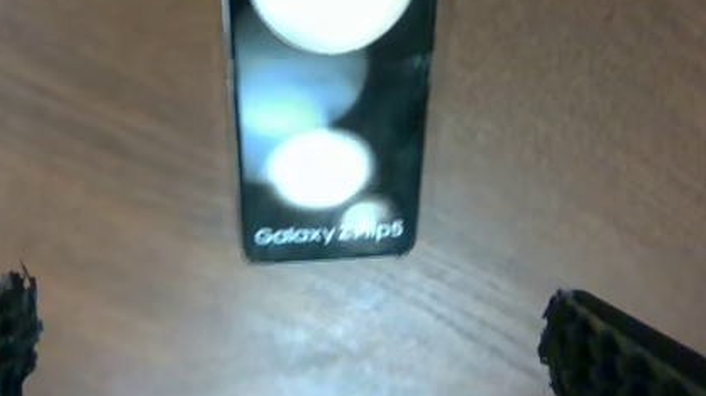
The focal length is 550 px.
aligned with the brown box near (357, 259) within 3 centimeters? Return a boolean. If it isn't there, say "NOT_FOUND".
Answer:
NOT_FOUND
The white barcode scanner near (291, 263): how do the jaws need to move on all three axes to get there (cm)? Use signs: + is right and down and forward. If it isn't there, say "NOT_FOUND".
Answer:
NOT_FOUND
